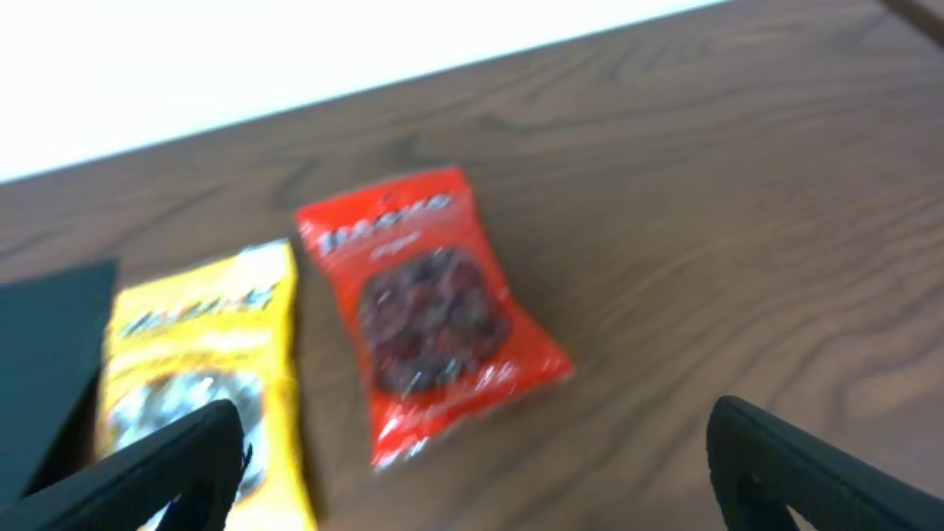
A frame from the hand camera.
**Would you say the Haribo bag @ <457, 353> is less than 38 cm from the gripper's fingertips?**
yep

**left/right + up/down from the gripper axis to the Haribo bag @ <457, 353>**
left: 0.6 cm / down: 7.7 cm

